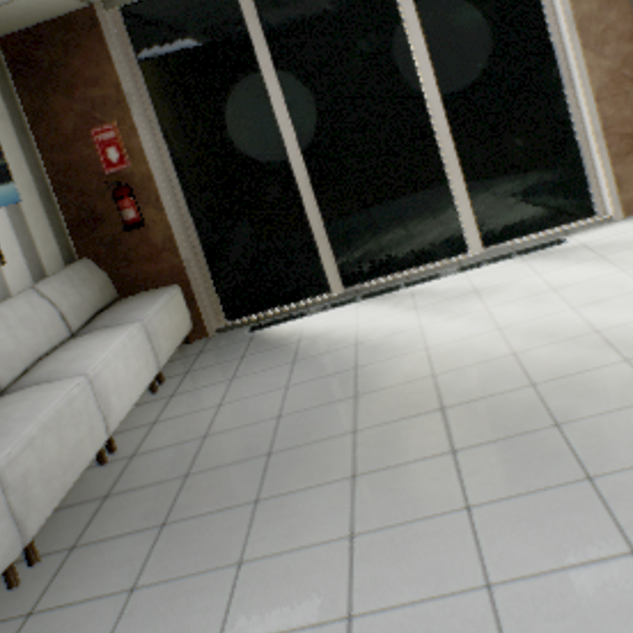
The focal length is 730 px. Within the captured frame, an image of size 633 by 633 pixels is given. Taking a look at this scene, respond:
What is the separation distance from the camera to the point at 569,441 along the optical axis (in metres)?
3.38

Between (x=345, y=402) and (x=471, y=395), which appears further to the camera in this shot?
(x=345, y=402)

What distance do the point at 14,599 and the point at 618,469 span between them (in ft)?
9.11

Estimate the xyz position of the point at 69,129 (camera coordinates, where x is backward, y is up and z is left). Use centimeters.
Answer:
(-675, 178, 234)

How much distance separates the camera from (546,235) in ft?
22.2

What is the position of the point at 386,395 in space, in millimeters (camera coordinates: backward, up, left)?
(-4507, -455, -417)

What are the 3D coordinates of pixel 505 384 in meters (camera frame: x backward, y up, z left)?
(-4.14, -0.35, -1.04)

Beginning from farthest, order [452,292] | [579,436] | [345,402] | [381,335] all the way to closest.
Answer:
[452,292] → [381,335] → [345,402] → [579,436]

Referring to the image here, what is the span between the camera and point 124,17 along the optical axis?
21.6ft

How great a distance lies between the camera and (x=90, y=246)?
7.06 meters

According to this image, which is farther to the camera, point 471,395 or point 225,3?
point 225,3

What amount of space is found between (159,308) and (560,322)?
3.35 m

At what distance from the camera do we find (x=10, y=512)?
144 inches

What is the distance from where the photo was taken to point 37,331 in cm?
553

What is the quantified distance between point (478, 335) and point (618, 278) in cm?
113

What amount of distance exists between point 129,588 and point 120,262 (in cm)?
425

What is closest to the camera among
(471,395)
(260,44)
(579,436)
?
(579,436)

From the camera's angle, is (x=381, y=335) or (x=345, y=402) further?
(x=381, y=335)

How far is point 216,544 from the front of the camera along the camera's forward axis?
3.49 meters

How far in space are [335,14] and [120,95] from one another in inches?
84.0

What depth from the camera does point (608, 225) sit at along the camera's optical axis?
259 inches

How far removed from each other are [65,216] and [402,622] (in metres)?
5.52

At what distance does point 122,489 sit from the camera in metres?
4.40
